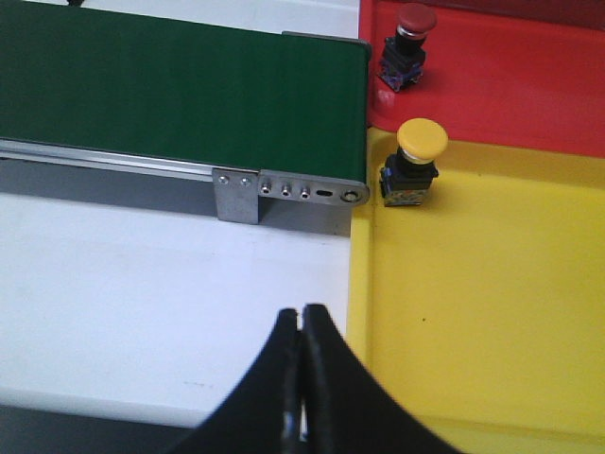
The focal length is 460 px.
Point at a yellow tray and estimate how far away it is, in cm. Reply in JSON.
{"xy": [477, 303], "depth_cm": 35.8}
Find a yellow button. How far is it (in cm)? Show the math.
Pixel: (421, 136)
Edge pixels: (405, 121), (438, 154)
Apparent size = √((438 - 405)² + (154 - 121)²) = 47 px
Actual size ≈ 3.7 cm
Distance = focal length × actual size / apparent size = 460 × 3.7 / 47 = 36.2 cm
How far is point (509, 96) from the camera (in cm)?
48.4
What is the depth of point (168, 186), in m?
0.400
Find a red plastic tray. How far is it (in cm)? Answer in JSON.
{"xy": [507, 80], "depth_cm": 49.7}
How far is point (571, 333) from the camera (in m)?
0.350
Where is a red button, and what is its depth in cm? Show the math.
Pixel: (417, 18)
Edge pixels: (399, 17), (436, 17)
Apparent size = 436 - 399 = 37 px
Actual size ≈ 3.4 cm
Distance = focal length × actual size / apparent size = 460 × 3.4 / 37 = 42.3 cm
